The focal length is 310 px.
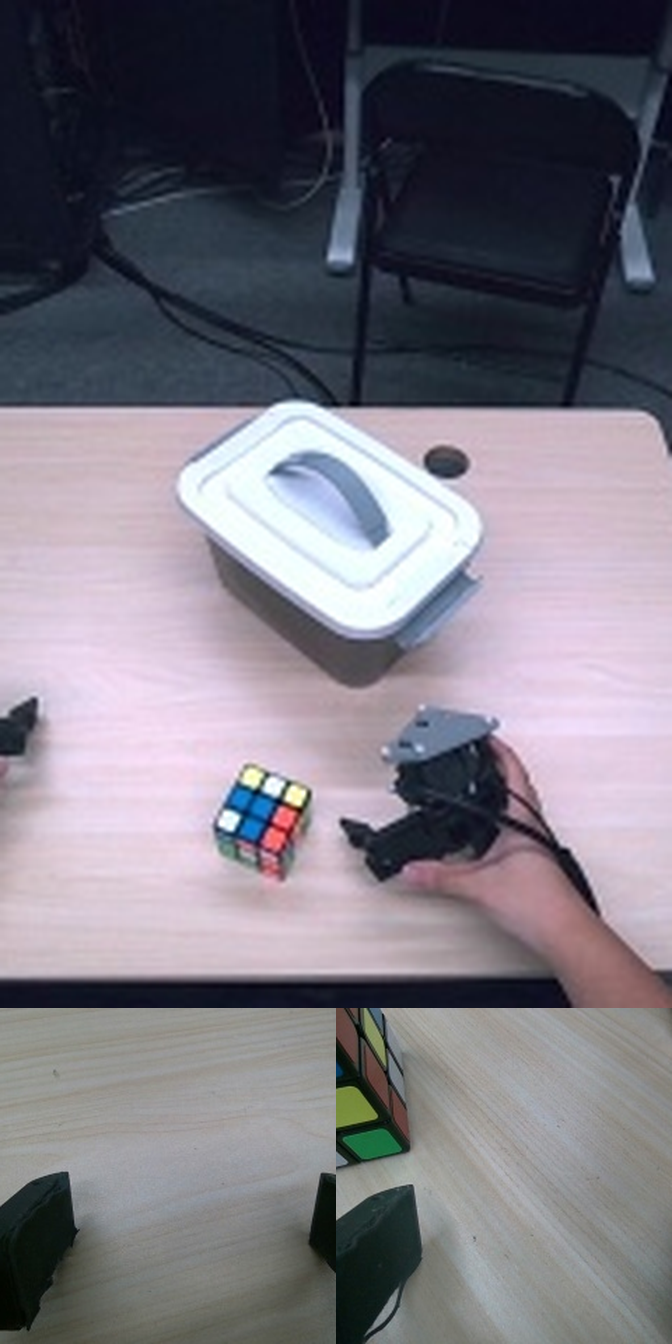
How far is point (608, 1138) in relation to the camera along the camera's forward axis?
0.112 m

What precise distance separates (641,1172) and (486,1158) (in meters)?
0.056

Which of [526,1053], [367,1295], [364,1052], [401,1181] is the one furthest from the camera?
[526,1053]

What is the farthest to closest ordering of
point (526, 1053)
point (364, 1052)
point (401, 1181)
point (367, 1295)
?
1. point (526, 1053)
2. point (401, 1181)
3. point (364, 1052)
4. point (367, 1295)

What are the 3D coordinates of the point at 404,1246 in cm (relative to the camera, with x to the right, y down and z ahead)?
(-2.5, 1.8, 7.9)

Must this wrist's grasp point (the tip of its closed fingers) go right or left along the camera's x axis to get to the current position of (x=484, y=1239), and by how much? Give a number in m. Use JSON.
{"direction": "left", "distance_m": 0.027}

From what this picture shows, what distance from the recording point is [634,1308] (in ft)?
0.277

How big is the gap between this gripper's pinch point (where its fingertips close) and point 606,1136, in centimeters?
2.8

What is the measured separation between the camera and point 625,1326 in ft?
0.271

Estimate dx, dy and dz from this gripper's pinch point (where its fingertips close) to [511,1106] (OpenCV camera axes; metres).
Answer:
(-0.018, -0.034, 0.013)

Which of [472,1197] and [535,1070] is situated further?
[535,1070]

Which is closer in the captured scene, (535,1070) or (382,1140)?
(382,1140)

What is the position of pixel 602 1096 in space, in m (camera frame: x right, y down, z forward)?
(0.041, -0.033, 0.121)

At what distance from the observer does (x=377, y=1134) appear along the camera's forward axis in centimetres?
10.5

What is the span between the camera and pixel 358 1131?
102 mm

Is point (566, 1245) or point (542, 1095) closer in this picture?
point (566, 1245)

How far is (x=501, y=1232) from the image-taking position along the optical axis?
0.327 feet

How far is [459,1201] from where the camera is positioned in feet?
0.349

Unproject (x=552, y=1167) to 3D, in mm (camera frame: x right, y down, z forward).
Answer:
(18, -3, 109)

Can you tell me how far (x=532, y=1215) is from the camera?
101 millimetres

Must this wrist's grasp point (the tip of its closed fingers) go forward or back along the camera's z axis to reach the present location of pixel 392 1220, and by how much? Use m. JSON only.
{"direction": "back", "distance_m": 0.036}

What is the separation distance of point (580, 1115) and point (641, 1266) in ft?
0.199

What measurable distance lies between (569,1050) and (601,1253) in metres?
0.092

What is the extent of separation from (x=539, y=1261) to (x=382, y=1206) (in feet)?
0.158

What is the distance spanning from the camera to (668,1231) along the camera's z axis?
0.306ft
